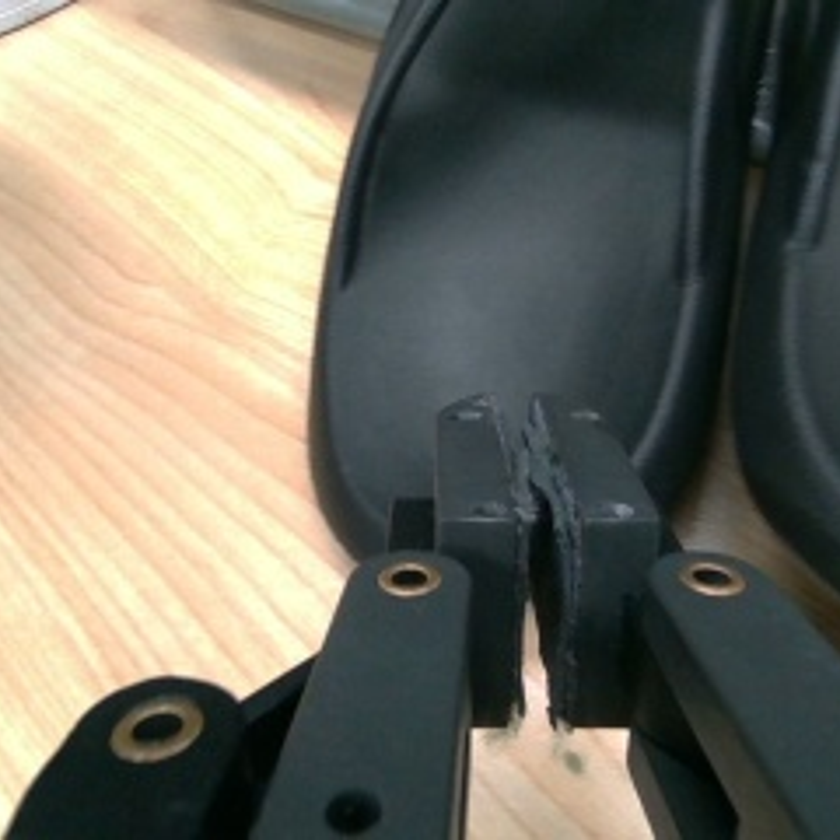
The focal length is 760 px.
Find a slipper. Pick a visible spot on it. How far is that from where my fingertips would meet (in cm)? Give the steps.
Where the fingertips would meet: pixel (513, 463), depth: about 11.2 cm
Slipper: pixel (530, 260), depth: about 17.2 cm
Forward = object depth - fingertip depth = 17.2 - 11.2 = 6.0 cm
Right of the fingertips: about 0.9 cm
Down from the fingertips: about -4.2 cm
Straight-line distance = sqrt(forward^2 + right^2 + down^2) = sqrt(6.0^2 + 0.9^2 + (-4.2)^2) = 7.4 cm
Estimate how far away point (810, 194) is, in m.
0.141
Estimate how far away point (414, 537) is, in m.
0.089
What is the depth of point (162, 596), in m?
0.178
